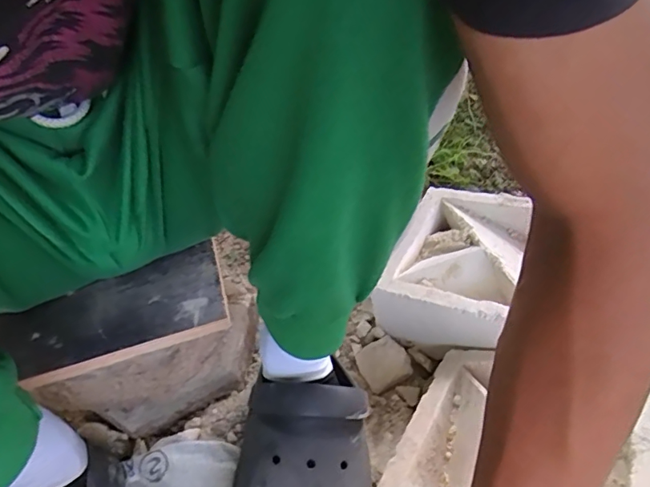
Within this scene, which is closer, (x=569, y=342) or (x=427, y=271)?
(x=569, y=342)

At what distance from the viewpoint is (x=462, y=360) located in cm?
52.2

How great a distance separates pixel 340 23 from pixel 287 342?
267 mm

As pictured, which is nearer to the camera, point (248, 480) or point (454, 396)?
point (248, 480)

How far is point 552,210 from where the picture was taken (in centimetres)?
20.8

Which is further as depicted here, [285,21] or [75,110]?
[75,110]

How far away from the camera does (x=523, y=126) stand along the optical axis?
7.19 inches

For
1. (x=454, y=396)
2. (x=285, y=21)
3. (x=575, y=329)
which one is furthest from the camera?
(x=454, y=396)

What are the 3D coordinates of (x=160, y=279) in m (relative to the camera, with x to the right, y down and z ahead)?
(-0.170, 0.038, 0.517)

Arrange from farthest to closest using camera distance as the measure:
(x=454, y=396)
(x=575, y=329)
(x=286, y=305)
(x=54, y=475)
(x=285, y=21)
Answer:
(x=454, y=396) > (x=54, y=475) > (x=286, y=305) > (x=575, y=329) > (x=285, y=21)

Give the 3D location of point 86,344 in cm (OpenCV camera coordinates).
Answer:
(-21.9, 9.3, 46.0)

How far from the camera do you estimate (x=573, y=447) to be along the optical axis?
0.22 meters

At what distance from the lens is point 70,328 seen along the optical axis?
47.7 cm

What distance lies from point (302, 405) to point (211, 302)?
13.7cm

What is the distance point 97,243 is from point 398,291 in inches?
11.94

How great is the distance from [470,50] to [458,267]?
0.41 metres

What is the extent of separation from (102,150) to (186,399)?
0.27m

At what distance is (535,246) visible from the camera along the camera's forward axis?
9.45 inches

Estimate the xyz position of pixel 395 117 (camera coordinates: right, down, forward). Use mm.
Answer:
(31, -56, 221)

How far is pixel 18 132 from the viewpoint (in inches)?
13.40

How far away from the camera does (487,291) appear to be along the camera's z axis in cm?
53.3

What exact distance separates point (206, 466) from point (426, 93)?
40.6cm

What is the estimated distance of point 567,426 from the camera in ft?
0.73
